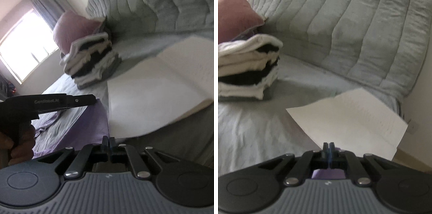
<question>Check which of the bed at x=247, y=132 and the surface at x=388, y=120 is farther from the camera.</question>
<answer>the surface at x=388, y=120</answer>
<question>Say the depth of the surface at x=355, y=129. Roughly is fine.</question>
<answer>approximately 282 mm</answer>
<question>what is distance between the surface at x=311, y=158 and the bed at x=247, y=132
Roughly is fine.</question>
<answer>approximately 200 mm</answer>
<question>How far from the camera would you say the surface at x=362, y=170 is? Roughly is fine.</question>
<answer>approximately 69 mm</answer>
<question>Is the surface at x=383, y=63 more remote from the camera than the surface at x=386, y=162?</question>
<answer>yes</answer>
